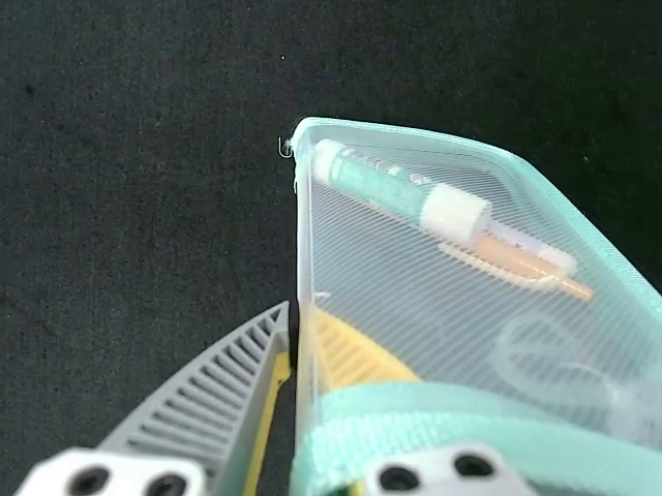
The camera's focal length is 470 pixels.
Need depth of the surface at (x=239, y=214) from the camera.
251 mm
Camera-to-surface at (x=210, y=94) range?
243 mm
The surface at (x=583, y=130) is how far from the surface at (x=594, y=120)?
7 mm
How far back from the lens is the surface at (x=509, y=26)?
240 mm
